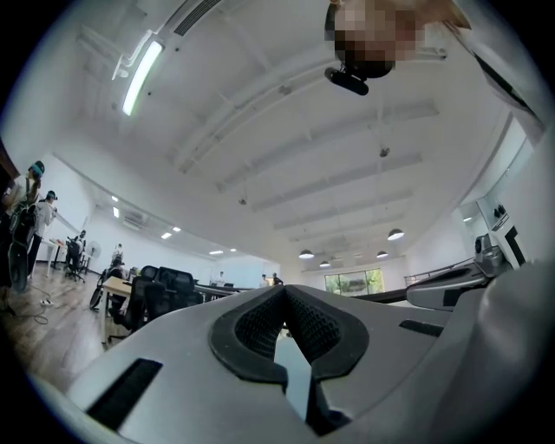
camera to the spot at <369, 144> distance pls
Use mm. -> It's 2315 mm away.
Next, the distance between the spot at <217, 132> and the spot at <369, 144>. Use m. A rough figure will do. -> Roughly 3.12 m in a straight line.
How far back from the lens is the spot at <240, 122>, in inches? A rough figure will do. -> That's 74 in.
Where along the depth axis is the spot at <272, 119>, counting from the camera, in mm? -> Depth: 2006 mm.
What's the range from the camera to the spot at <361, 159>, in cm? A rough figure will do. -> I'd say 271 cm.
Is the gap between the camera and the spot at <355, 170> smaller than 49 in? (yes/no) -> no
